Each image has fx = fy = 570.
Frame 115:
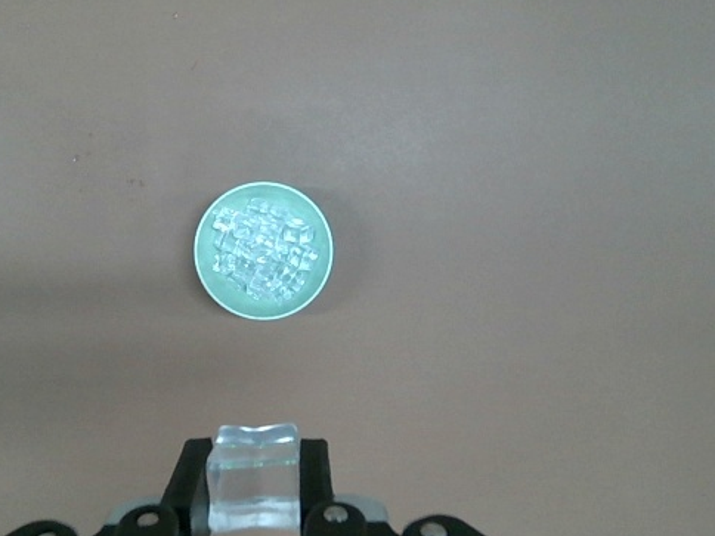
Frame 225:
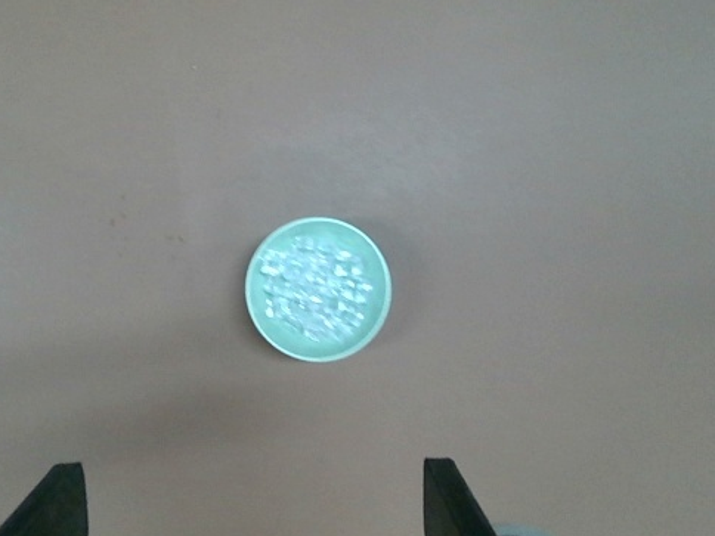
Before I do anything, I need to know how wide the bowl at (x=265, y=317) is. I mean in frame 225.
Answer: 13.7 centimetres wide.
